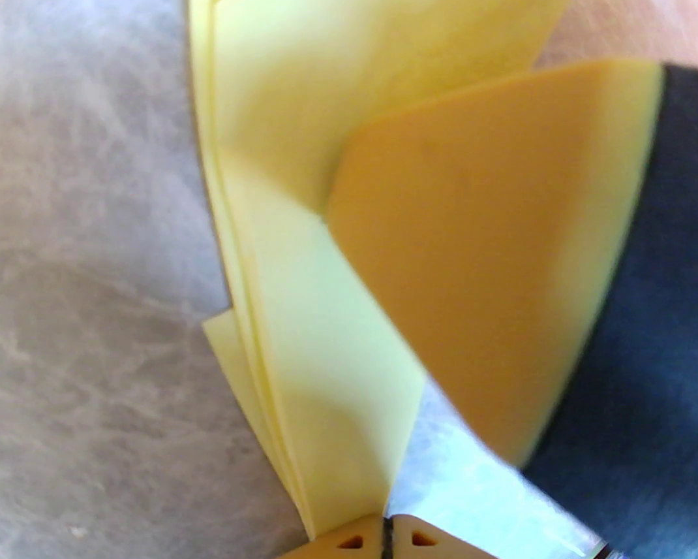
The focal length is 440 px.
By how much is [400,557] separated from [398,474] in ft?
0.076

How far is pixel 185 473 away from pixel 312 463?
0.023m

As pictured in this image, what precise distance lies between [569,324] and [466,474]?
0.089 metres

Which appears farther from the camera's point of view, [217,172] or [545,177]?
[217,172]

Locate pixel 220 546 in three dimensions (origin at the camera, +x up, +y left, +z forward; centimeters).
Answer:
(-4.8, 2.5, 6.7)

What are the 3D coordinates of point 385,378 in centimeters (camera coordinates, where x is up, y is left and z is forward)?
(-1.7, -0.6, 7.6)

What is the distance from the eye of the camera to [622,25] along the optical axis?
0.096 m

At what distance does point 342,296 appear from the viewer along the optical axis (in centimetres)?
6.7

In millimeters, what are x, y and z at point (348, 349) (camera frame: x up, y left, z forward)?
(-11, 0, 70)

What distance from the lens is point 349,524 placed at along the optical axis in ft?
0.262

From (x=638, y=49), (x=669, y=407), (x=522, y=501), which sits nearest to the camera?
(x=669, y=407)

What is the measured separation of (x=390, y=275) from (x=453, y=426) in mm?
62

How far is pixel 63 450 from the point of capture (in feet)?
0.157

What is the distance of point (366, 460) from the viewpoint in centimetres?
7.9

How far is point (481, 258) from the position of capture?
0.036m

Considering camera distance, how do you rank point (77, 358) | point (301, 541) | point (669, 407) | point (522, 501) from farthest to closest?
point (522, 501), point (301, 541), point (77, 358), point (669, 407)

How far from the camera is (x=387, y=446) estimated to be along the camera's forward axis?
8.1cm

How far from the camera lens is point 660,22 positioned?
11.3 cm

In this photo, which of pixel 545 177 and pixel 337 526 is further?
pixel 337 526

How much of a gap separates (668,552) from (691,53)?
0.229m

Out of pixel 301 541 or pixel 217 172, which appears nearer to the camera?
pixel 217 172

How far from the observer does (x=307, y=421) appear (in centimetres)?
6.9
